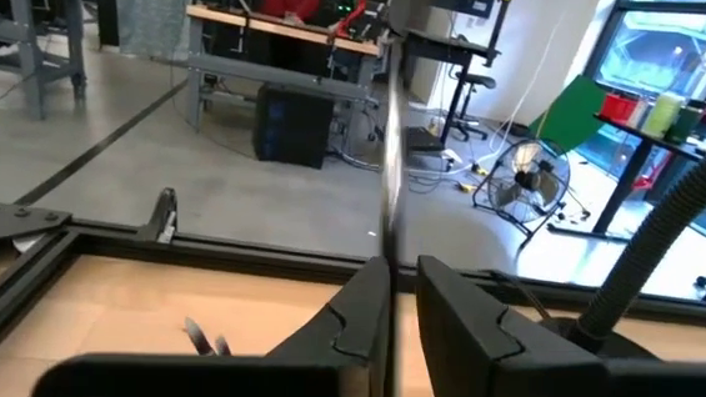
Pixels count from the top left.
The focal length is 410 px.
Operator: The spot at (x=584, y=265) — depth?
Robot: 238.5 centimetres
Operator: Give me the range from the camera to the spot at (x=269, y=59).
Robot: 289.5 centimetres
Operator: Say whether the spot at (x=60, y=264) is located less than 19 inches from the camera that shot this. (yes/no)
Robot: Yes
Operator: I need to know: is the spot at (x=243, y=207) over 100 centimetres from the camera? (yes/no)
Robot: Yes
